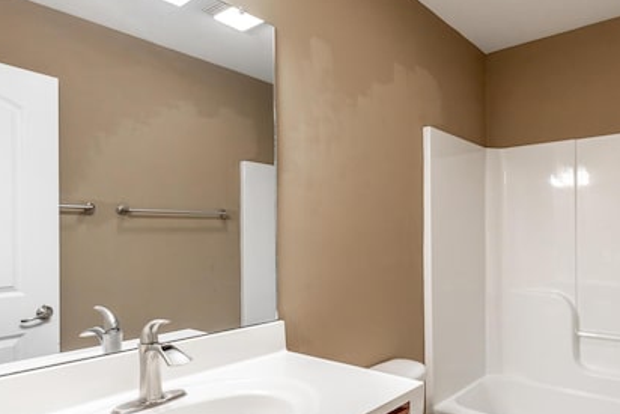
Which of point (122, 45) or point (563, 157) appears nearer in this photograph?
point (122, 45)

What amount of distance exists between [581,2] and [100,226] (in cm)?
238

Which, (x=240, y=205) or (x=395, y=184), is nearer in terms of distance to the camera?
(x=240, y=205)

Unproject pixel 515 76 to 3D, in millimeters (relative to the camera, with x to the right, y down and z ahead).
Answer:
(1279, -808, 2673)

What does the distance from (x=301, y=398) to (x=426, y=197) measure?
134 centimetres

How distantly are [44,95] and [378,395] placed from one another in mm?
1020

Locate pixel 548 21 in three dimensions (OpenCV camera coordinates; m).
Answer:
(1.32, -1.01, 2.37)

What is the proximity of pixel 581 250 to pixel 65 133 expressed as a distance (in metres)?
2.42

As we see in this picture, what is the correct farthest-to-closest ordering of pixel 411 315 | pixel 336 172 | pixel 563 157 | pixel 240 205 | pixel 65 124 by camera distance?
pixel 563 157 → pixel 411 315 → pixel 336 172 → pixel 240 205 → pixel 65 124

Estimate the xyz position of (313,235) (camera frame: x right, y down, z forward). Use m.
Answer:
(0.02, 0.11, 1.61)

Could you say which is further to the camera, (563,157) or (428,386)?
(563,157)

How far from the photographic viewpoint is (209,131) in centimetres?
140

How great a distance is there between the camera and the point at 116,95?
1.22 meters

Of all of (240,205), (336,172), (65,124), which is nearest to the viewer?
(65,124)

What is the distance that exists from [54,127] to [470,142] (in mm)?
2106

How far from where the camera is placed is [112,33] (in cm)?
123

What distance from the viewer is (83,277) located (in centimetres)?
113

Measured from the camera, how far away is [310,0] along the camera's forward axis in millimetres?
1691

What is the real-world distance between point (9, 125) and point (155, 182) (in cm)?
33

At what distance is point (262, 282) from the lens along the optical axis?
4.79ft

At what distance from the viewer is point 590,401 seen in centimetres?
214

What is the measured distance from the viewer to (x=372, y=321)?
1.82 meters

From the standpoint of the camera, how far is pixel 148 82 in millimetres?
1283
